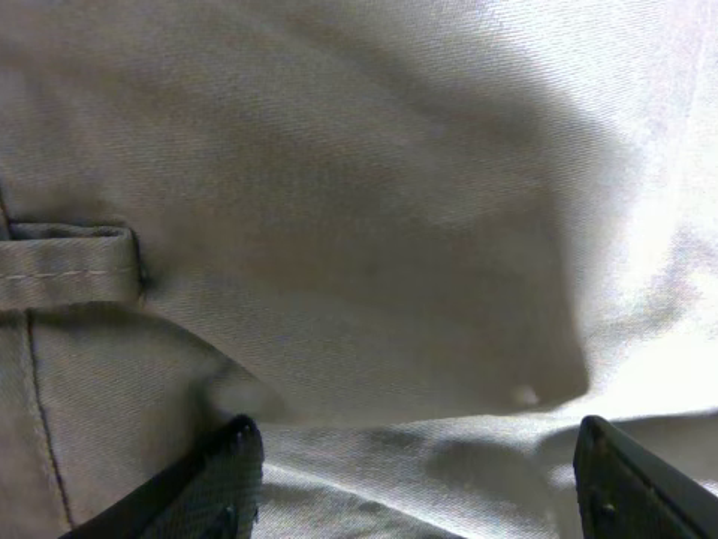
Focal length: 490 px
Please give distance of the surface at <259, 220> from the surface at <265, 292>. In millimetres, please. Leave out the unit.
14
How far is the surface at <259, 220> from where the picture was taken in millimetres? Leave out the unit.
92
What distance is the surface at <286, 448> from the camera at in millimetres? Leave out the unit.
102
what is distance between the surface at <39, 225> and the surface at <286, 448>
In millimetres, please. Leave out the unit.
62
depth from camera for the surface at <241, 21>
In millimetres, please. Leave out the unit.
87
